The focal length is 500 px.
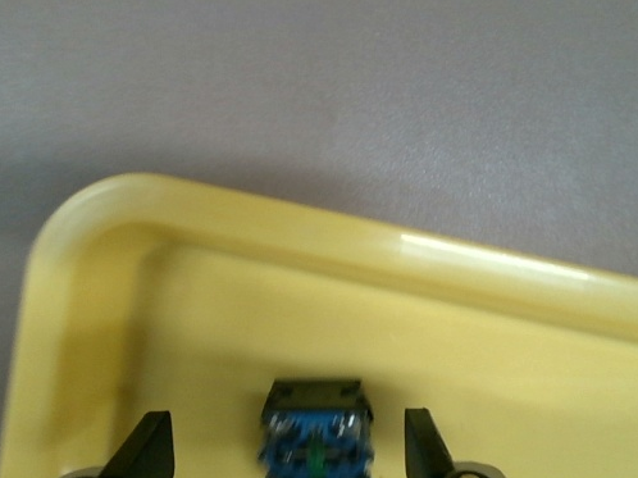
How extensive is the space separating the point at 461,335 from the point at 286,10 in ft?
0.424

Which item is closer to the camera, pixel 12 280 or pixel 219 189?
pixel 219 189

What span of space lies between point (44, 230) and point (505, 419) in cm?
17.0

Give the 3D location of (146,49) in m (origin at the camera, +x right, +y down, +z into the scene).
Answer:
(-0.060, -0.066, 0.173)

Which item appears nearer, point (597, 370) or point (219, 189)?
point (219, 189)

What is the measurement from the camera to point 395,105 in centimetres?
17.2

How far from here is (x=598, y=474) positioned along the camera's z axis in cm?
18.1

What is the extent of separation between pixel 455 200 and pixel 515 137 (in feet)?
0.098

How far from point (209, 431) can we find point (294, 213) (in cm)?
9.3

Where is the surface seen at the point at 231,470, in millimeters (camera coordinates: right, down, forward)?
(-33, 87, 184)

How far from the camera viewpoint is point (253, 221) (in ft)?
0.484

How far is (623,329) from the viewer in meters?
0.165

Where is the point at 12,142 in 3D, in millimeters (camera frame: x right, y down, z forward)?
(-110, -34, 177)

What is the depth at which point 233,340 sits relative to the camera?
18.0 centimetres

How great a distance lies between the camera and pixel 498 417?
180mm

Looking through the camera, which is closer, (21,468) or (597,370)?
(21,468)

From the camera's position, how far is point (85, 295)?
0.158 metres

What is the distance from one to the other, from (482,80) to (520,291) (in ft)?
0.242

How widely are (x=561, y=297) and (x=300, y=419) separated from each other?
8.8cm

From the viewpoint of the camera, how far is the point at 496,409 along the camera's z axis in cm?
18.0

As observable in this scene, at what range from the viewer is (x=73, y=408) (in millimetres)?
165
